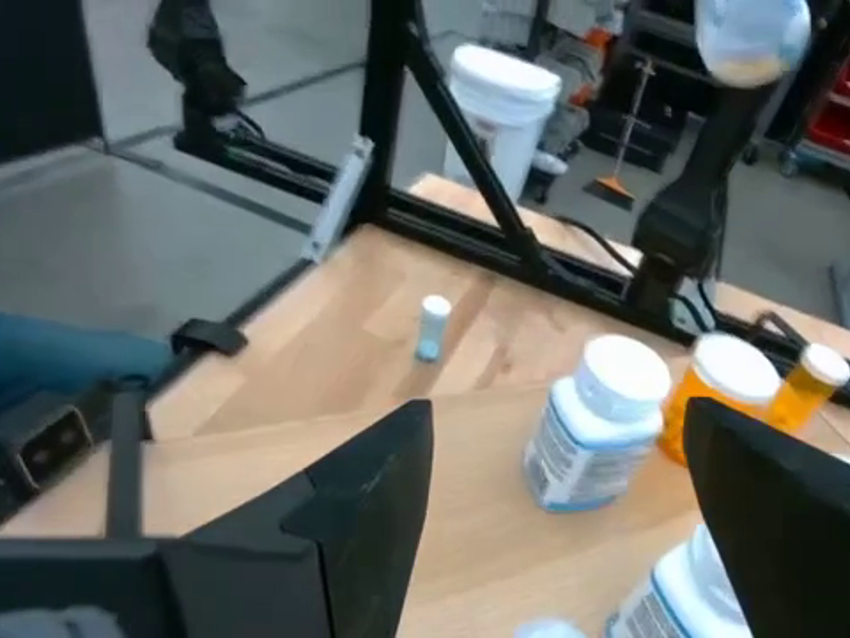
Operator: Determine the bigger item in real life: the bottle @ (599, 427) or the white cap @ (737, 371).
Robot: bottle
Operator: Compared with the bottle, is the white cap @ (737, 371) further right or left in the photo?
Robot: right
